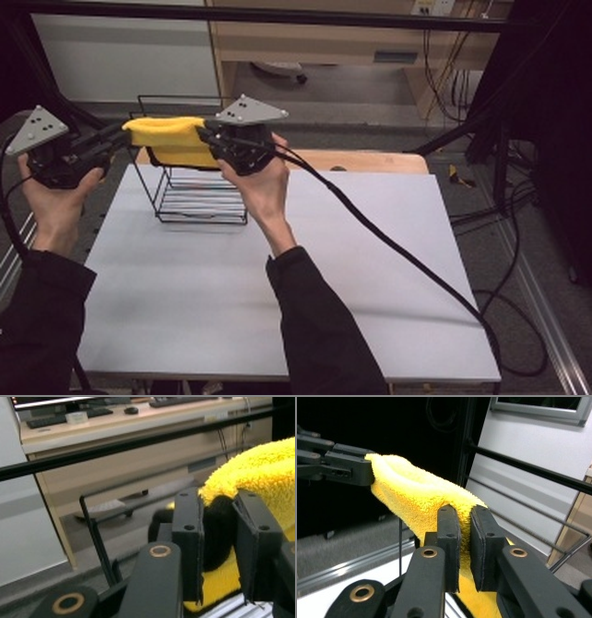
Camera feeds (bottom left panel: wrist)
How far away does the keyboard at 187,398 sit from the point where this was shot?
1.62 m.
How far away does the long light-wood desk at 139,418 sit from the point where this was shot?
1.36 m.
How far away does the surface at 142,461 sit from the point where this was shot?
1.47 m.
How far away does the surface at 28,501 sit from the point where this was shot?
1.30 m.
How far away does the surface at 119,489 sit from the point where this was shot?
1.49 m.
How far away does the surface at 59,464 sit from the point where this was shot?
0.99 m.
